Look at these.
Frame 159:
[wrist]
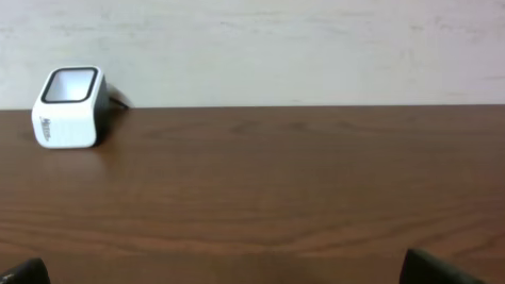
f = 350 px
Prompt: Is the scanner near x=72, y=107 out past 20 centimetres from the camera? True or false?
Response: True

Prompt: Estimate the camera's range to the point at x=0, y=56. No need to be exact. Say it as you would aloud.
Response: Fifty-five centimetres

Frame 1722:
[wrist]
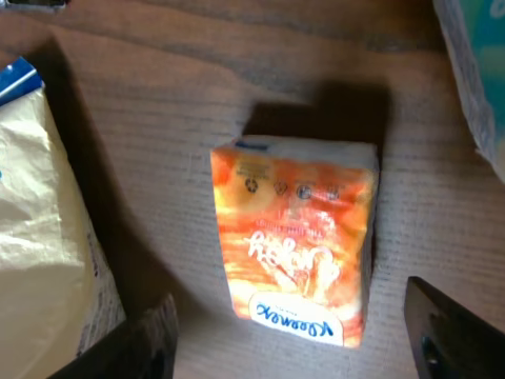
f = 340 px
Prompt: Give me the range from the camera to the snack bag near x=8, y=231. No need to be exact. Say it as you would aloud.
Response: Fifteen centimetres

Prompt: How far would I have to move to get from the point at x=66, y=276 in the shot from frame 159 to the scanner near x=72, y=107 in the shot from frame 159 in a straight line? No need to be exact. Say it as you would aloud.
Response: Twenty-five centimetres

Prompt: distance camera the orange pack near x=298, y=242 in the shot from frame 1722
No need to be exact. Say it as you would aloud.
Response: Eleven centimetres

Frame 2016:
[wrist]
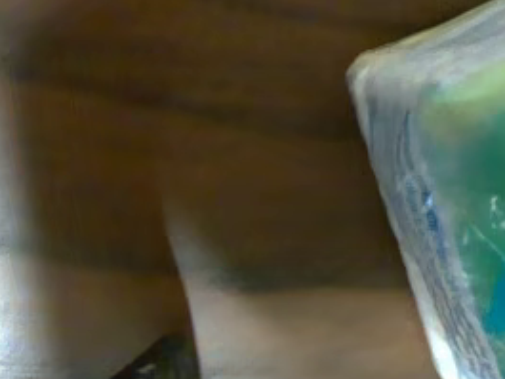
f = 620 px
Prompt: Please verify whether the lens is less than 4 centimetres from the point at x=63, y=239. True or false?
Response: False

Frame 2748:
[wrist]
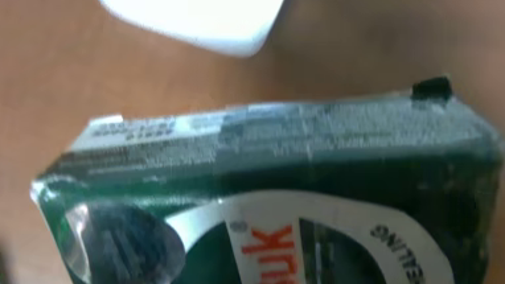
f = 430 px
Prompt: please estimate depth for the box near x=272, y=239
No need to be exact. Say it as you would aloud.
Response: Six centimetres

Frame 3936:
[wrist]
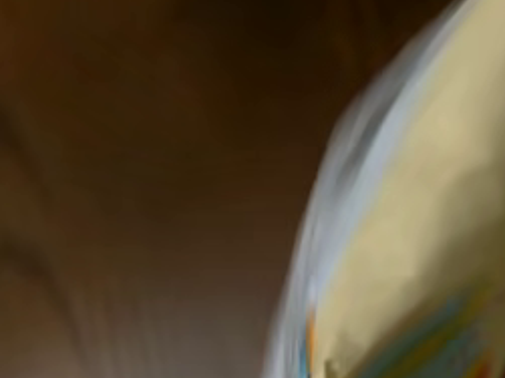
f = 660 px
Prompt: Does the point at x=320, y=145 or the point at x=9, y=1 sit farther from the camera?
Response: The point at x=9, y=1

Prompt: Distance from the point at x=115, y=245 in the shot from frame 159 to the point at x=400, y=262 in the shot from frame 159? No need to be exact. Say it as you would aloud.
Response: Twenty-six centimetres

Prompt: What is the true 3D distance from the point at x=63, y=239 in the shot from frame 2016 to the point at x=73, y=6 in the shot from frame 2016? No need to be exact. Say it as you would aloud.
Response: Three centimetres

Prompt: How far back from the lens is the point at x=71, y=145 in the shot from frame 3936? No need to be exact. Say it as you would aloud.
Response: Thirty-nine centimetres

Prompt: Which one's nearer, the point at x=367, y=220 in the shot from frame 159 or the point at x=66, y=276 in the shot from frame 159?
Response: The point at x=66, y=276 in the shot from frame 159

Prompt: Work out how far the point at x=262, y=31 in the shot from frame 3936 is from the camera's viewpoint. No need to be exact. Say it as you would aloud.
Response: Thirty-eight centimetres

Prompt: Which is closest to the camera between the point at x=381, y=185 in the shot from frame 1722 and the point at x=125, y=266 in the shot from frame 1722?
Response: The point at x=381, y=185 in the shot from frame 1722

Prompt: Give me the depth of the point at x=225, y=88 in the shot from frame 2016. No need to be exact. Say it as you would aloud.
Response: Nine centimetres

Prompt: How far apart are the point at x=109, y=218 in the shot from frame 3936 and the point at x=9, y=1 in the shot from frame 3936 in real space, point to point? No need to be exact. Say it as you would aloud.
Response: Nineteen centimetres

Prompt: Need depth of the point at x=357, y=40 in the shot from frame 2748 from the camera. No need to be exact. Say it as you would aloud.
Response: Twenty-seven centimetres

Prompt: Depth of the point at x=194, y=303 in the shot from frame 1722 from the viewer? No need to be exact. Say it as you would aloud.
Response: Nineteen centimetres

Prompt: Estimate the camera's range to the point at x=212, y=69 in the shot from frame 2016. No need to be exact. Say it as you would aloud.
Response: Nine centimetres

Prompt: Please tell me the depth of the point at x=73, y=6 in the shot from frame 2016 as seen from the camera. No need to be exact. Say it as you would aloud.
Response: Eight centimetres

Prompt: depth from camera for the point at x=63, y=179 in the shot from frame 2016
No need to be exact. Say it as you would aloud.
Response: Nine centimetres

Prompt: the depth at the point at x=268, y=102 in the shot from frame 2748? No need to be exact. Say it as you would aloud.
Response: Twenty-five centimetres

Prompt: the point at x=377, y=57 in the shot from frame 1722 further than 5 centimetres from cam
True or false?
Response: True

